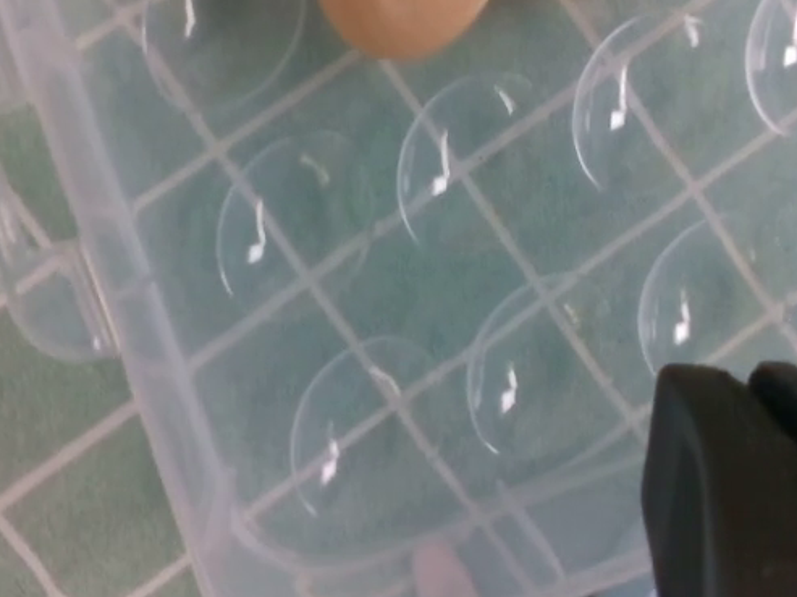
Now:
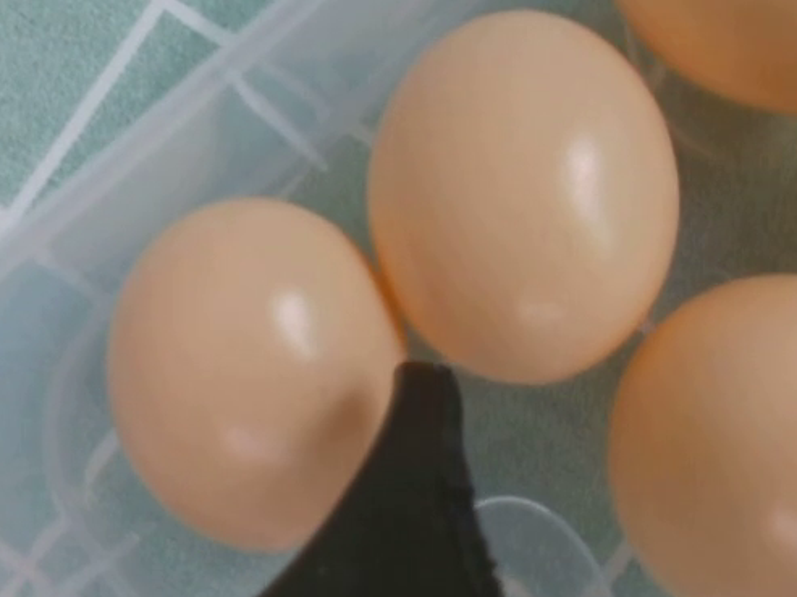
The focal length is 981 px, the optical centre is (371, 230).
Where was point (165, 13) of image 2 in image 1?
out of view
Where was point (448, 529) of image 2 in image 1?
on the gripper
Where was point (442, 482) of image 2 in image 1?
on the gripper
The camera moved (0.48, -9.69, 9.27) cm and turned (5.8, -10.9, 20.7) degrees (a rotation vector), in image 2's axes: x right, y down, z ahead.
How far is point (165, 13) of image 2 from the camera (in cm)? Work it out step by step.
In image 1: out of view, so can't triangulate
Estimated depth ≈ 18.7 cm
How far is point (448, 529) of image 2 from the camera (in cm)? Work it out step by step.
In image 1: it moves with the camera, so can't triangulate
Estimated depth ≈ 7.5 cm
